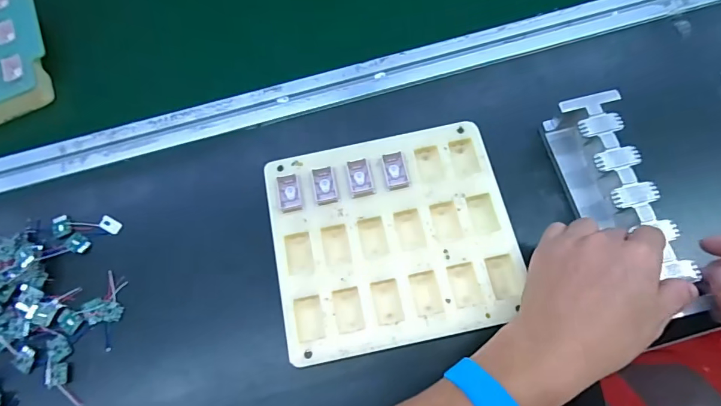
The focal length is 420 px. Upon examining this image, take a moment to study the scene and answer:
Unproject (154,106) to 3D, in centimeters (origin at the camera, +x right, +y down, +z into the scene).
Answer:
(-32.2, -15.1, 65.5)

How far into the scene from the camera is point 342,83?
0.440 metres

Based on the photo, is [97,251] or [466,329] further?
[97,251]

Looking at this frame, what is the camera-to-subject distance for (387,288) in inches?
13.79

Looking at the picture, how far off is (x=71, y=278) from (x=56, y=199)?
0.087 metres

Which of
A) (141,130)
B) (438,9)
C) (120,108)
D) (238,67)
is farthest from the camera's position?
(438,9)

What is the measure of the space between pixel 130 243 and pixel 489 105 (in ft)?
1.206

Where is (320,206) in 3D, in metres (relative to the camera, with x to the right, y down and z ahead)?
(-0.035, 0.003, 0.368)

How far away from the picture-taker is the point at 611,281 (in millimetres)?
257

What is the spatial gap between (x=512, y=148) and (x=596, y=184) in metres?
0.078

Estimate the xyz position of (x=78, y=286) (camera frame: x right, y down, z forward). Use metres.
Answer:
(-0.254, 0.075, 0.377)

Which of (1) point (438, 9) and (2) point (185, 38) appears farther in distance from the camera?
(1) point (438, 9)

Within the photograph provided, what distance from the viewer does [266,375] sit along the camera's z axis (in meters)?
0.342

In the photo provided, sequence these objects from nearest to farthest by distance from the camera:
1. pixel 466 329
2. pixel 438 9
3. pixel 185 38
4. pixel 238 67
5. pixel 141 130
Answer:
pixel 466 329 < pixel 141 130 < pixel 185 38 < pixel 238 67 < pixel 438 9

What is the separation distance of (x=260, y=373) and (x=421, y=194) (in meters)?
0.202

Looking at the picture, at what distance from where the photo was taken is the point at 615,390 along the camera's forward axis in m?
0.847

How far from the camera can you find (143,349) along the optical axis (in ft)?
1.189

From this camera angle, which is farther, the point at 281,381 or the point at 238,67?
the point at 238,67

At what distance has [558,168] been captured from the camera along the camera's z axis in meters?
0.384

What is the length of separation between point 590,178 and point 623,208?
50 mm

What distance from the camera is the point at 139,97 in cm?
63.0

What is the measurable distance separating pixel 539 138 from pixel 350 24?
0.851 m

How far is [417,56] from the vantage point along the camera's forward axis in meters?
0.441
